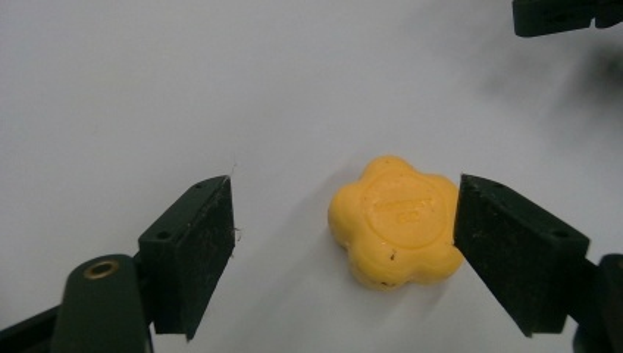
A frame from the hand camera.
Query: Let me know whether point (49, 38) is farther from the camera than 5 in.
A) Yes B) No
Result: A
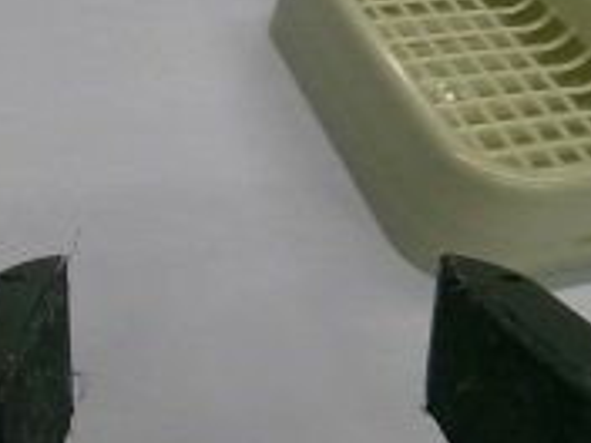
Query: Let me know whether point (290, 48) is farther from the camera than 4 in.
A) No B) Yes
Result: B
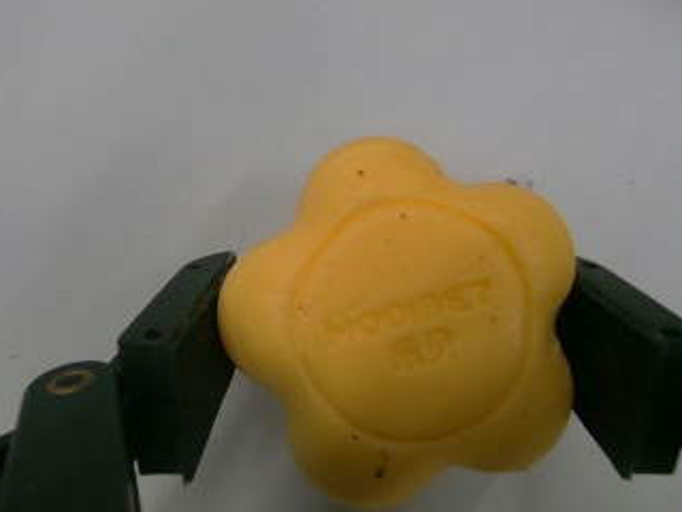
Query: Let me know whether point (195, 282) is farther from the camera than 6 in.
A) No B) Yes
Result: A
